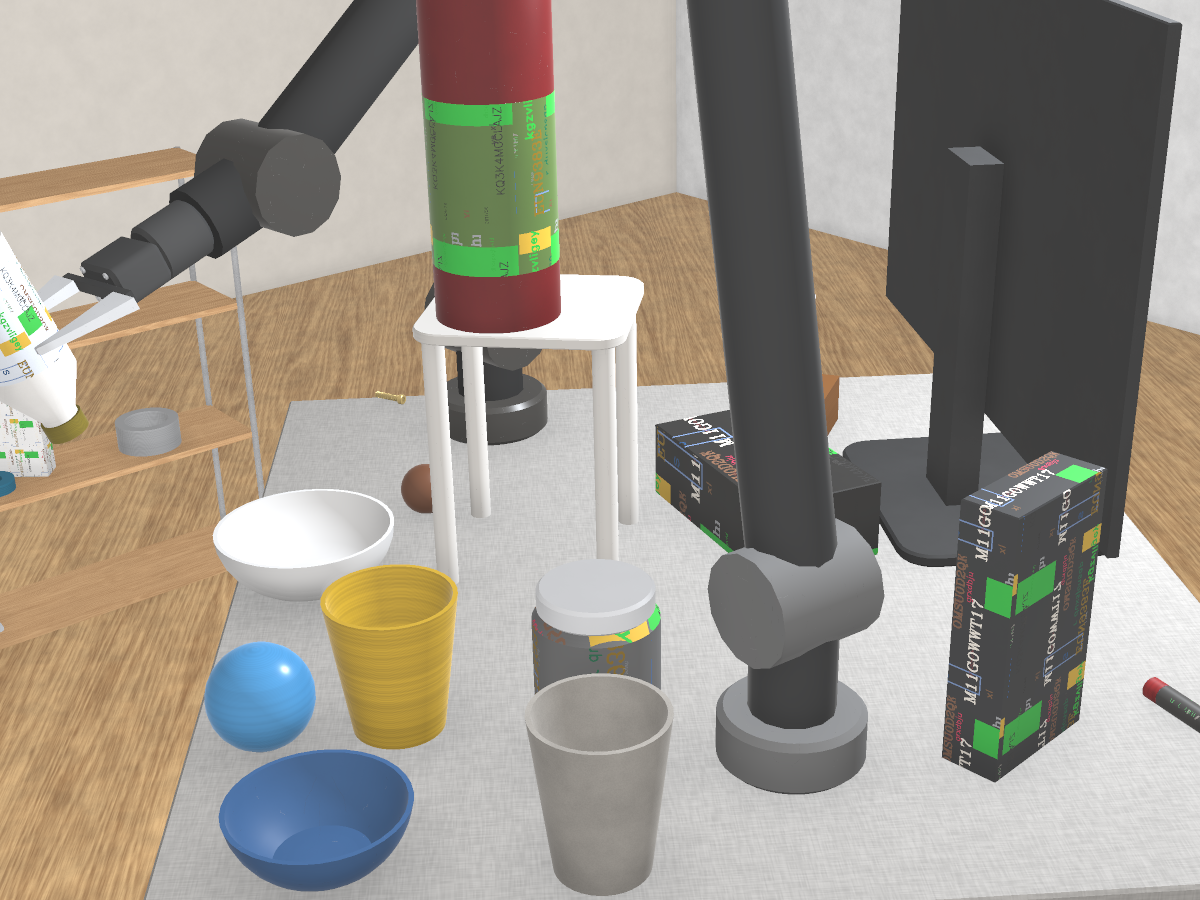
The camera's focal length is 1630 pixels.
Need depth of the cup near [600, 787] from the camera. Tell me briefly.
Roughly 830 mm from the viewpoint.
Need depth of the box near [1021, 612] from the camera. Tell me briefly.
Roughly 917 mm from the viewpoint.
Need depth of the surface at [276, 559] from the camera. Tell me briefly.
Roughly 1222 mm from the viewpoint.
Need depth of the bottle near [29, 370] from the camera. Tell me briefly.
Roughly 1103 mm from the viewpoint.
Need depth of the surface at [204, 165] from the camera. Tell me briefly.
Roughly 1224 mm from the viewpoint.
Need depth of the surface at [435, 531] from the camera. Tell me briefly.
Roughly 1177 mm from the viewpoint.
